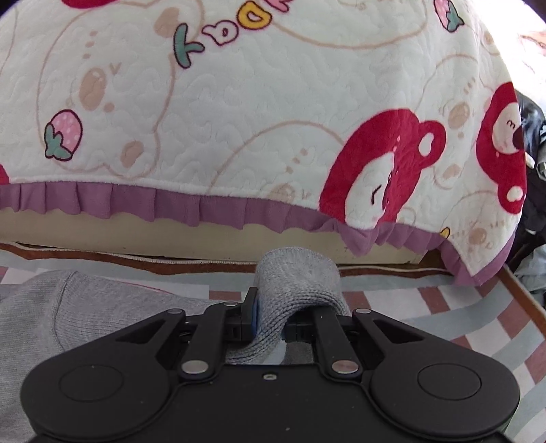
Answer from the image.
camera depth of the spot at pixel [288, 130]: 0.256 metres
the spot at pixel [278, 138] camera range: 0.260 metres
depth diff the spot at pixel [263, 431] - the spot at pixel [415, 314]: -0.324 metres
